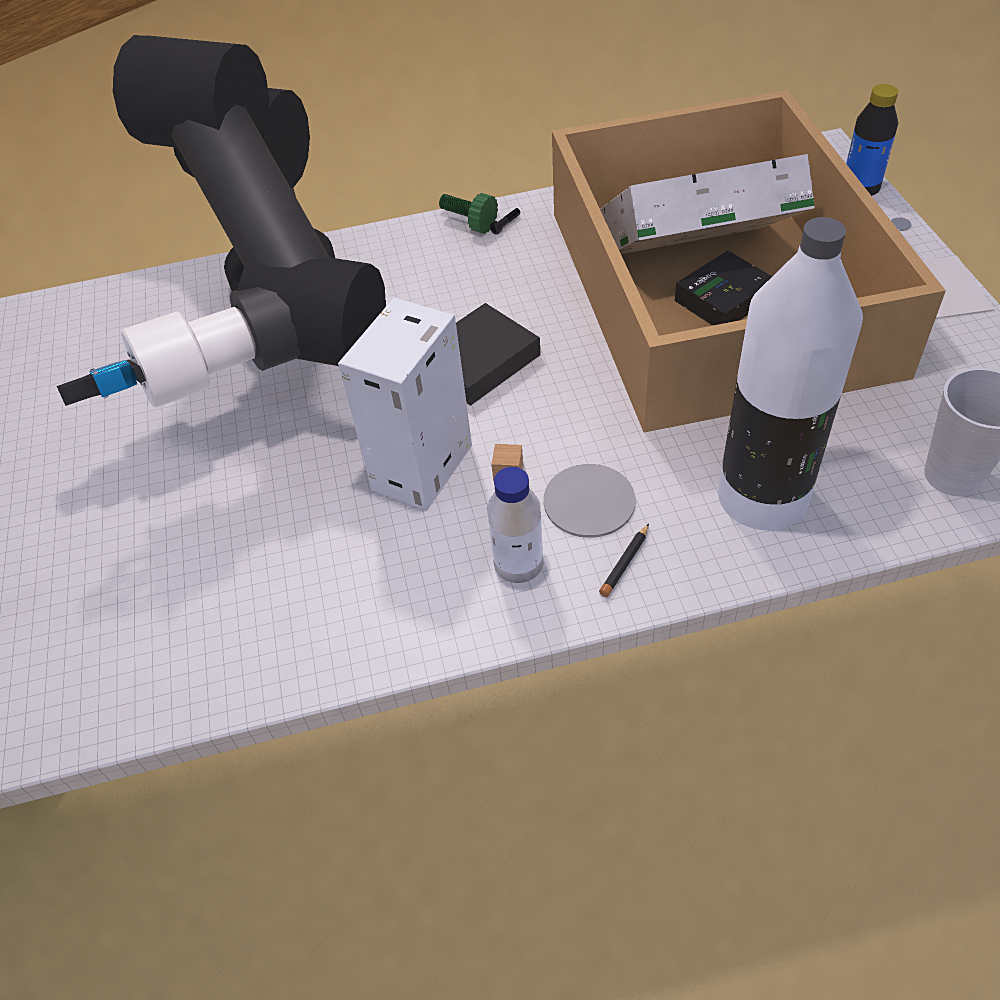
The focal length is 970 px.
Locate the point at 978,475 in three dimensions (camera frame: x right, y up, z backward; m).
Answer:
(0.449, 0.023, -0.907)

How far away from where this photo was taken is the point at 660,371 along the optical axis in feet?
3.118

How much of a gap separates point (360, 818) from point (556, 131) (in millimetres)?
1098

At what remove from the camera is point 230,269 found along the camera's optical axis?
118.1cm

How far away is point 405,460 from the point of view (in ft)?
3.011

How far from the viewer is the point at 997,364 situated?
104.3 centimetres

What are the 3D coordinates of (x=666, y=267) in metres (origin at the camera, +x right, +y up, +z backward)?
(0.203, 0.284, -1.178)

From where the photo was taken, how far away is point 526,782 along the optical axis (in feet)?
5.276

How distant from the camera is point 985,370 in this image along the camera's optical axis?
89.0cm

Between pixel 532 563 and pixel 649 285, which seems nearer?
pixel 532 563

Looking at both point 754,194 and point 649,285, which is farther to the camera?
point 649,285

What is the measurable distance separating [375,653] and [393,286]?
0.518 metres

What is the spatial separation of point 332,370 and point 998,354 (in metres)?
0.738

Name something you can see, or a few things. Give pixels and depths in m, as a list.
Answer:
- box (721, 289): 1.103 m
- bolt (474, 211): 1.216 m

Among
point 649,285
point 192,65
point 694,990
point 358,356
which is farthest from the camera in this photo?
point 694,990

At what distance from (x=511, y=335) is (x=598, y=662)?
2.719 feet

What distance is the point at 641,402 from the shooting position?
99.8cm

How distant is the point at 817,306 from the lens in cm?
73.2
